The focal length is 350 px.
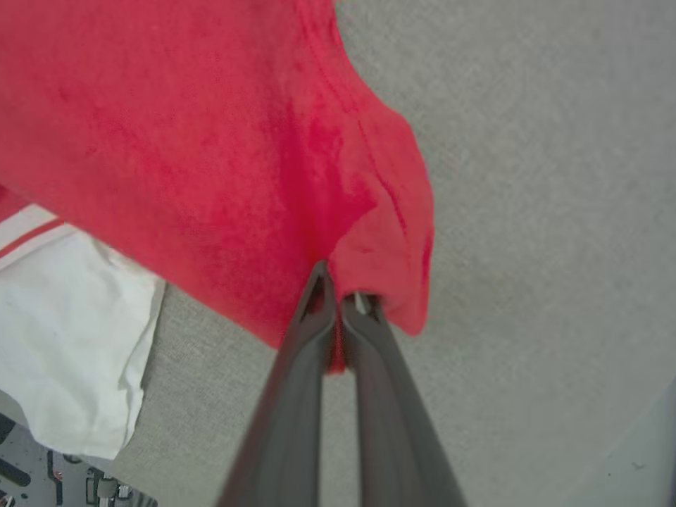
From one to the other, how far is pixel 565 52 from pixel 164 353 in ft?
0.86

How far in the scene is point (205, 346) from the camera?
18.7 centimetres

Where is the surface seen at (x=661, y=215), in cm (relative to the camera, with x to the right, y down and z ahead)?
(16.1, -1.9, 16.6)

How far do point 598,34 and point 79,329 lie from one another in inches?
11.91

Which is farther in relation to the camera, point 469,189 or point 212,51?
point 469,189

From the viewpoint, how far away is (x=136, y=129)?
0.15m

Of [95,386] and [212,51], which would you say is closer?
[212,51]

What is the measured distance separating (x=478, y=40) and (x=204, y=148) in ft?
0.49

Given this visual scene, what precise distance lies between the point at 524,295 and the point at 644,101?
11.7cm

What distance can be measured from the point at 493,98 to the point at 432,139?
0.131ft

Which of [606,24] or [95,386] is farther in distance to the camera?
[95,386]

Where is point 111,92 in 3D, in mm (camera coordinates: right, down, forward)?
(-102, -73, 149)

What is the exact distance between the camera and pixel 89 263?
0.561 feet

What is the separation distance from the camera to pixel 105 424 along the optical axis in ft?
0.63

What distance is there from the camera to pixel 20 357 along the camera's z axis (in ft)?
0.58

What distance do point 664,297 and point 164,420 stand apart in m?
0.27

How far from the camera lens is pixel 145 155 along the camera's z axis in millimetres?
156

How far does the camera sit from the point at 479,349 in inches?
8.44

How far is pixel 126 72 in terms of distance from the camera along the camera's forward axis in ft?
0.48

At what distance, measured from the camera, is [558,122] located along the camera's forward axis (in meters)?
0.18

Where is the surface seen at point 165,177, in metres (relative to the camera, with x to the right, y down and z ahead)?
(-0.082, -0.036, 0.159)
